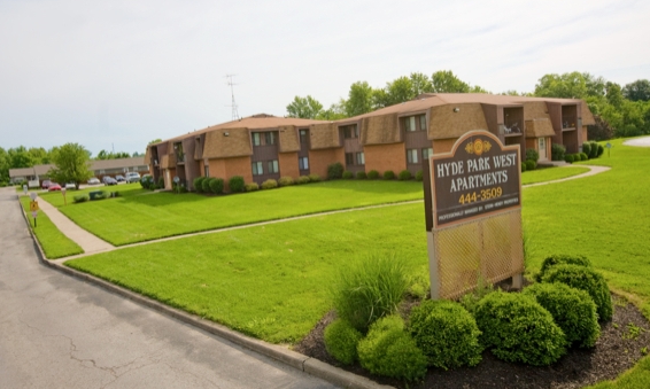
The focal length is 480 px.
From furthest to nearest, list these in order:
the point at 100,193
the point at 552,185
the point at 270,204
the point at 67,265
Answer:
1. the point at 100,193
2. the point at 270,204
3. the point at 552,185
4. the point at 67,265

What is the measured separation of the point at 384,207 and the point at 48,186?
71615 millimetres

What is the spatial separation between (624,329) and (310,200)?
73.7 feet

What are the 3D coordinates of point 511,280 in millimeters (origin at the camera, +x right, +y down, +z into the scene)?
(3550, 1640, 9253)

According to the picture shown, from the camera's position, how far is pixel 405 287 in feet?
26.1

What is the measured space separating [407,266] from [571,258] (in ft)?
9.03

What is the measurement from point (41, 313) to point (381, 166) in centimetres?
3136

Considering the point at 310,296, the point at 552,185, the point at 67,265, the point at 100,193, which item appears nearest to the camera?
the point at 310,296

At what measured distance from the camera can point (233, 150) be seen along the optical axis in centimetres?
3991

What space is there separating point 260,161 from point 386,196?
18334mm

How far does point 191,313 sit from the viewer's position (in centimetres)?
969

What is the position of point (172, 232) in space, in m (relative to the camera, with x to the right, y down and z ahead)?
(-6.47, 1.61, 20.20)

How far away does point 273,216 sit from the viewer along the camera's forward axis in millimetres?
22204

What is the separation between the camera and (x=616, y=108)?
23146mm

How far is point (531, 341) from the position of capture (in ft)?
20.0

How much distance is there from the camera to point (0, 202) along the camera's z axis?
53617 millimetres

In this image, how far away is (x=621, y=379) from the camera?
18.6ft

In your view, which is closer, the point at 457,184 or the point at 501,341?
the point at 501,341

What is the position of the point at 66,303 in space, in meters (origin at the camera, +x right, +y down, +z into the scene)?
(-6.37, 2.68, 11.63)

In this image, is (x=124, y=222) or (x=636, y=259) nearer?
(x=636, y=259)

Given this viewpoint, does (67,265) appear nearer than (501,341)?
No

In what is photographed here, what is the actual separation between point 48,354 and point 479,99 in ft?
118

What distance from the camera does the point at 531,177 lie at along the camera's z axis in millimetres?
29270
